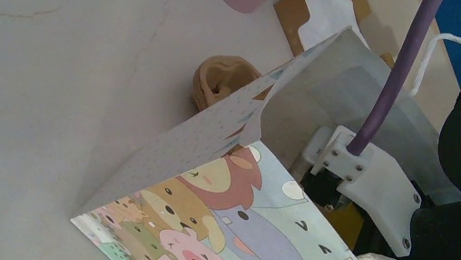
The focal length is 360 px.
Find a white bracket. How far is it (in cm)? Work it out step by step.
Position in the image: (375, 183)
Edges: (317, 130), (409, 221)
Span in the image = √((409 − 317)² + (221 − 130)²) = 129 px
Real span ≈ 7.5 cm
Distance from the camera = focal length × real span ÷ span in the image = 360 × 7.5 ÷ 129 = 20.9 cm
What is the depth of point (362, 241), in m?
0.216
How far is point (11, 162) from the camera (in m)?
0.334
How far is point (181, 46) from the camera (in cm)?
48.4
